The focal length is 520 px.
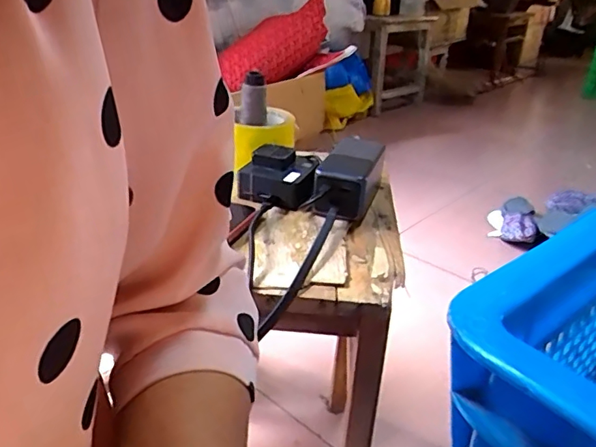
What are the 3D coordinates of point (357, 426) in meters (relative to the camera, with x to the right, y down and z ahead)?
(0.057, 0.196, 0.499)

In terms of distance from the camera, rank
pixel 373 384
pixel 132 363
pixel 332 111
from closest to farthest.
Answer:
pixel 132 363 < pixel 373 384 < pixel 332 111

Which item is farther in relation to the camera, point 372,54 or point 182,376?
point 372,54

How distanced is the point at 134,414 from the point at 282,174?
0.360 m

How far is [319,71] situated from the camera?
1951mm

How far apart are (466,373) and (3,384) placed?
19.2 cm

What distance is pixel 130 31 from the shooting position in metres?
0.181

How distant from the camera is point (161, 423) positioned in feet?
0.664

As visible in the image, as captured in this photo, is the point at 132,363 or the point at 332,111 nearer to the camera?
the point at 132,363

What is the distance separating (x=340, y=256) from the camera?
0.463 meters

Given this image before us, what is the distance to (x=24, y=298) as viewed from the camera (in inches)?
5.53

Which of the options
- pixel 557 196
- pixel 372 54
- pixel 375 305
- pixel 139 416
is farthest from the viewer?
pixel 372 54

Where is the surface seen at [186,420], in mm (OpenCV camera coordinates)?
(-43, 75, 197)

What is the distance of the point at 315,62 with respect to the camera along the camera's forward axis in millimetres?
1951

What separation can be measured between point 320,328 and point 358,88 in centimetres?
210.6

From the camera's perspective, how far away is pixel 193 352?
242mm

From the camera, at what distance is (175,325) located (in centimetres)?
24.5

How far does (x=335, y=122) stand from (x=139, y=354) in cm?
199.3

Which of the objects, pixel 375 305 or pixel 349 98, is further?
pixel 349 98

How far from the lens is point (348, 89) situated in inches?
89.68

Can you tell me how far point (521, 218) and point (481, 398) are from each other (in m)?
1.249

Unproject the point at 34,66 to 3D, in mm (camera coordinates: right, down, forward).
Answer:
(-69, -41, 135)

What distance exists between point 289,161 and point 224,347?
0.345 metres
